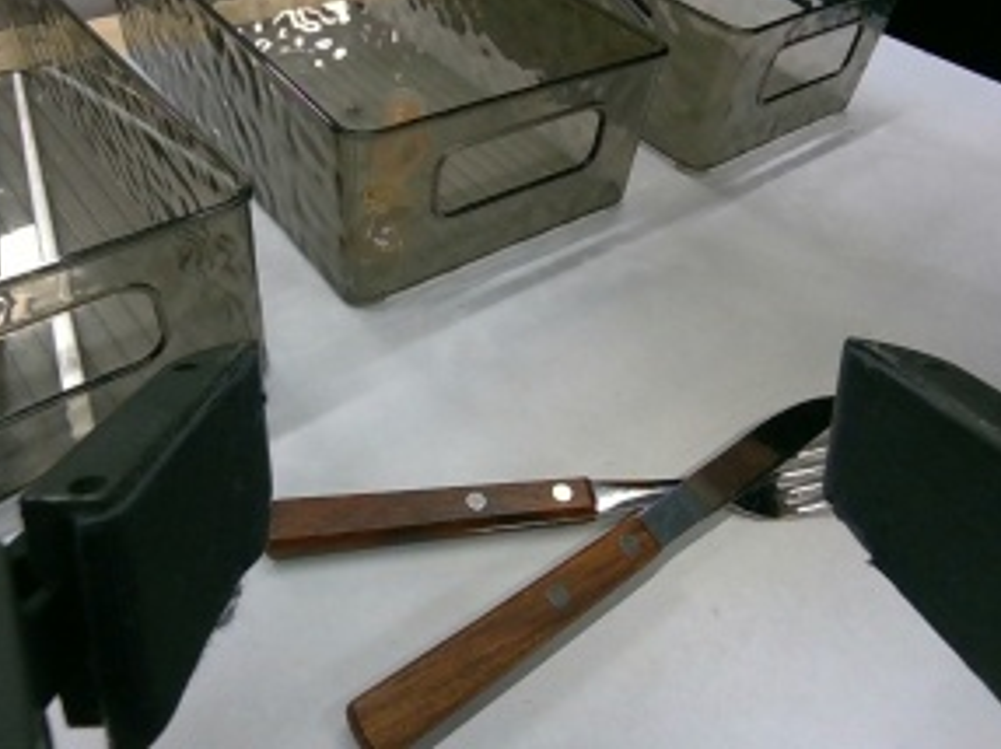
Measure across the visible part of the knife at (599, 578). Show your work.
Real size ≈ 1.5 cm
Edge pixels: (580, 550), (612, 596)
Size in pixels = sqrt((612 - 580)^2 + (596 - 550)^2) = 56 px
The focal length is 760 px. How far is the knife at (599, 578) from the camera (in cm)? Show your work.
Distance = focal length * real size / size in pixels = 760 * 1.5 / 56 = 20.4 cm
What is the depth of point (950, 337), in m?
0.32
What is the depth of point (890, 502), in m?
0.09
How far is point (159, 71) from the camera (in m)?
0.38
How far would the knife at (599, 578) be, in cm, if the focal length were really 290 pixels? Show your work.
Distance = focal length * real size / size in pixels = 290 * 1.5 / 56 = 7.8 cm
